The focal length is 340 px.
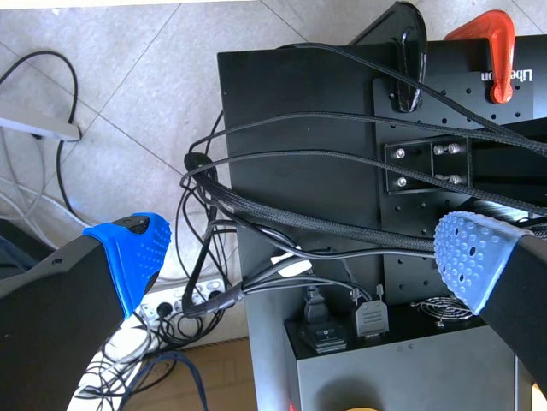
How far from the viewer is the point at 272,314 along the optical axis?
0.377 m

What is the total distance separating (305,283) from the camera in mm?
341

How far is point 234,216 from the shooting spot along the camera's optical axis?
34.6 centimetres

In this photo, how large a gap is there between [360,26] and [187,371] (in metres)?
0.914

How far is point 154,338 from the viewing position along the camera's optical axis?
83.2 cm

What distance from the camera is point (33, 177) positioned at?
0.759 meters

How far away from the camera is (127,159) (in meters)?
0.784

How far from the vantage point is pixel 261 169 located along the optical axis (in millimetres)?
346

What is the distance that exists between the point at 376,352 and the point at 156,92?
2.360 ft

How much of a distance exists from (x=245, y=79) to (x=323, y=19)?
592mm

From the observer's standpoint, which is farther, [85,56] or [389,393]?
[85,56]

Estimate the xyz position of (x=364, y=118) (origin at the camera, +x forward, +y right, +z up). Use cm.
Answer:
(23.4, 6.2, 6.5)

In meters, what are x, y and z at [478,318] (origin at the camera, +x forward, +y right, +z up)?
(0.337, 0.205, -0.107)

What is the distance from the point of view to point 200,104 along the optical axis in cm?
79.0

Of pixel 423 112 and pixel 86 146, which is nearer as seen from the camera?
pixel 423 112

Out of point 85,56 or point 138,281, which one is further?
point 85,56

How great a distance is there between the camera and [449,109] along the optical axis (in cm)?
36.0

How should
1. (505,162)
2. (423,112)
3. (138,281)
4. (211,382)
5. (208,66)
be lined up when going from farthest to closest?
(208,66), (211,382), (423,112), (505,162), (138,281)

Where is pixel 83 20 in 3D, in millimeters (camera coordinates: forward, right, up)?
(733, -425, 424)

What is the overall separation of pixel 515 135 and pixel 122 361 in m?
0.918

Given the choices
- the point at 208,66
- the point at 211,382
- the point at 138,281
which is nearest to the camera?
the point at 138,281

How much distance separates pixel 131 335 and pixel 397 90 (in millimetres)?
800

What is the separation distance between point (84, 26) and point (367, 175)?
2.435 feet
